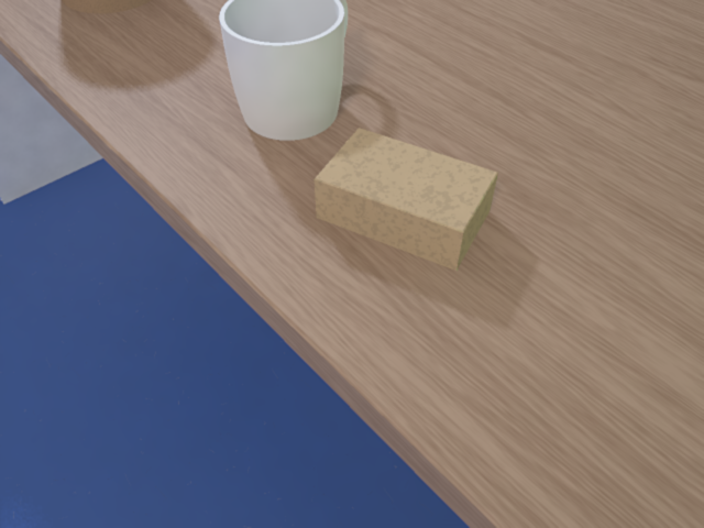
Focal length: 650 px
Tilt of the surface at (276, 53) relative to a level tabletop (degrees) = 90°
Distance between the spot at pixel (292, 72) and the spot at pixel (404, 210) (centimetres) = 13.5 cm
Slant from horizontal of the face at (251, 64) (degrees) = 89°
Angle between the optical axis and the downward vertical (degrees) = 41°
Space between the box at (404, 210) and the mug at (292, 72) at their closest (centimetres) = 4.5 cm
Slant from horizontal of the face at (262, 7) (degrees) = 89°
